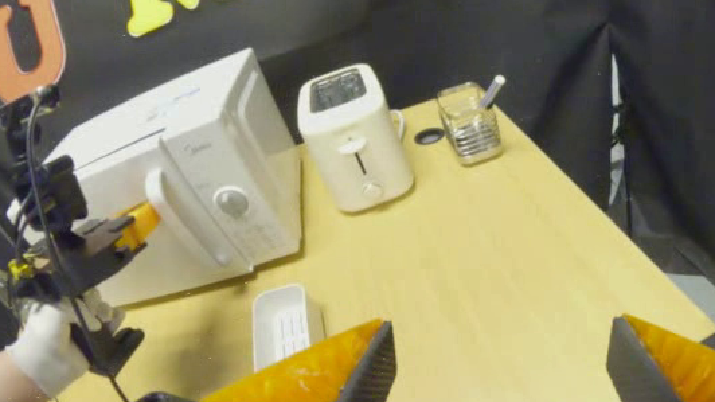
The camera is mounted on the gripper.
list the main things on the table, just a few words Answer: microwave, toaster, white tray, clear container
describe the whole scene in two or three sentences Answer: A light wooden table holds a white microwave, a white toaster, a small white tray and a clear container with a stick-like item in it. A second gripper with orange fingers is at the microwave's handle on the left, with a gloved hand beside it. Black fabric hangs behind the table, with some colorful letter shapes at the top left.
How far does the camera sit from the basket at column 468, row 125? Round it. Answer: 60 cm.
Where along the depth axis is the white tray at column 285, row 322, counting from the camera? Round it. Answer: 48 cm.
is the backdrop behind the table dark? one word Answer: Yes
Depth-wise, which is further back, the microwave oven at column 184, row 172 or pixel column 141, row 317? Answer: Pixel column 141, row 317.
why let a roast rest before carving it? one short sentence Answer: Resting helps the meat hold on to its juices when it's cut.
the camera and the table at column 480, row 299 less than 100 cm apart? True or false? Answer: True.
